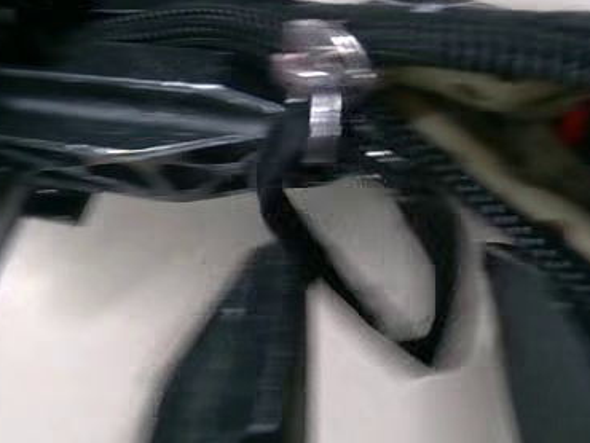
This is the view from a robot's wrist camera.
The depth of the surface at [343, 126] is 8.0 centimetres.
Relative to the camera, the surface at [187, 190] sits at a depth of 9.6 centimetres.
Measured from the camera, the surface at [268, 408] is 6.2 centimetres away.
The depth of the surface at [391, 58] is 8.1 centimetres.
